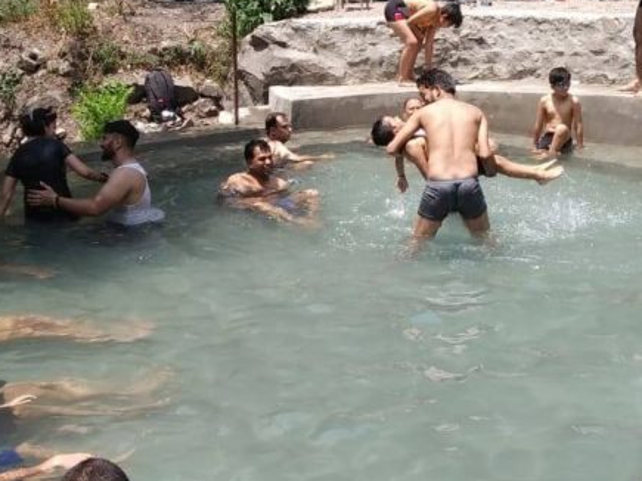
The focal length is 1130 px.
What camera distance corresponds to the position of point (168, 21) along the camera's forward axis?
50.1 ft

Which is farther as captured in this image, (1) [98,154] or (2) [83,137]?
(2) [83,137]

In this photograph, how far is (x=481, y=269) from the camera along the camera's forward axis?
744 centimetres

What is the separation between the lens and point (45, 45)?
49.3 ft

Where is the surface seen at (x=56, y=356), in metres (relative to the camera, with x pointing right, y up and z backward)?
(-1.48, -0.65, -6.34)

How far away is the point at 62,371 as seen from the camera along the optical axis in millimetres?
6156

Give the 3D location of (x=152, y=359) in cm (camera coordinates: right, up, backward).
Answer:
(-94, -66, -630)

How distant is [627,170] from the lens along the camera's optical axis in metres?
9.67

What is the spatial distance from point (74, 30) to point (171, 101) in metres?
2.60

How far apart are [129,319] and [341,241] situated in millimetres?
1919

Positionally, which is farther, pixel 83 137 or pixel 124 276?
pixel 83 137

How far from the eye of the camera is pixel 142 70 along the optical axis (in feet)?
46.6

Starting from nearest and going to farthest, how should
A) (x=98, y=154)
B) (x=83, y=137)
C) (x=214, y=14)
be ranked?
1. (x=98, y=154)
2. (x=83, y=137)
3. (x=214, y=14)

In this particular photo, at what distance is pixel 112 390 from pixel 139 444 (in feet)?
2.17

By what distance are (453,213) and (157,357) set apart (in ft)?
8.98

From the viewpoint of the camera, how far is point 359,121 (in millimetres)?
11818

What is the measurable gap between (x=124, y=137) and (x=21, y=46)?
303 inches

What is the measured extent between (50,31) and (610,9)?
731 centimetres

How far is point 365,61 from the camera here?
1249cm

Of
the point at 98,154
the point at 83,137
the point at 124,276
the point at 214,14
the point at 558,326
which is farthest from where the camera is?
the point at 214,14

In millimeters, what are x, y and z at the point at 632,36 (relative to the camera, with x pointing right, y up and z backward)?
(3109, 2042, -11296)

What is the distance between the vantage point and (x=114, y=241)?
8276 millimetres
